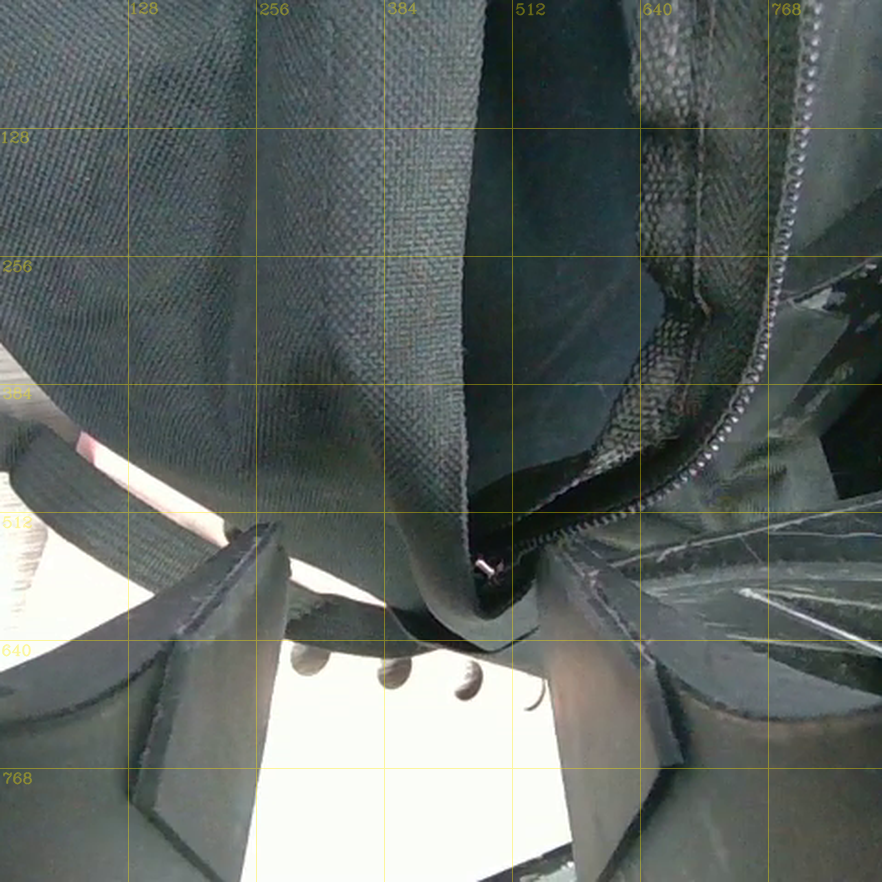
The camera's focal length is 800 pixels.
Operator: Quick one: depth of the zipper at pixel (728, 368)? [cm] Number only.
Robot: 12.7
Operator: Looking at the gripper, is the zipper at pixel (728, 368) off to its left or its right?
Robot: right
